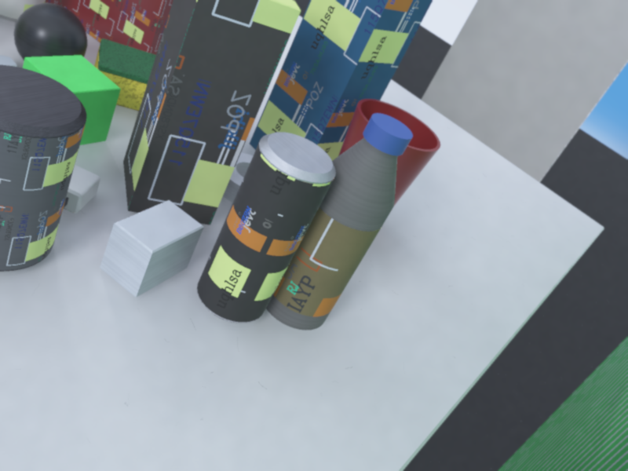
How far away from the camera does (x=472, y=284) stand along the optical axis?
0.657 metres

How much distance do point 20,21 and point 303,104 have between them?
266 millimetres

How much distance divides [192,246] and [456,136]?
2.024ft

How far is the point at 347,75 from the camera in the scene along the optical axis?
1.946ft

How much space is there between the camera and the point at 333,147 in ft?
2.139

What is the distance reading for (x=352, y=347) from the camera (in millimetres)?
503

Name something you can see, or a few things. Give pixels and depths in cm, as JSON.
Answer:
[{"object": "ball", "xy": [49, 32], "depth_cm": 58.8}, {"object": "bottle", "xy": [342, 226], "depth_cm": 44.0}, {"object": "block", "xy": [151, 247], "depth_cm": 42.8}, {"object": "can", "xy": [264, 226], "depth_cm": 41.7}]

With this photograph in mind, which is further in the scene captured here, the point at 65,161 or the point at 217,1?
the point at 217,1

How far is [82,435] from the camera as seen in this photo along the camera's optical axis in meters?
0.352

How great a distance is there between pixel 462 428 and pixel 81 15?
4.383ft

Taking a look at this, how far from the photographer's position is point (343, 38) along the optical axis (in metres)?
0.590

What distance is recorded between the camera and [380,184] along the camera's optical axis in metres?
0.432

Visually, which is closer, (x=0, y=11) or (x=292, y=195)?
(x=292, y=195)

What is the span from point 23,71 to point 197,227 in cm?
14.9

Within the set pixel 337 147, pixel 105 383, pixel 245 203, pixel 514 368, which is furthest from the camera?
pixel 514 368

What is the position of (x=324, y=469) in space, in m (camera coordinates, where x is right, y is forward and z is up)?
(0.006, 0.401, -0.143)

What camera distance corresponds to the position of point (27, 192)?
0.382m

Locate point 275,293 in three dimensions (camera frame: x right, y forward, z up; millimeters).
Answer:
(-28, 486, -43)
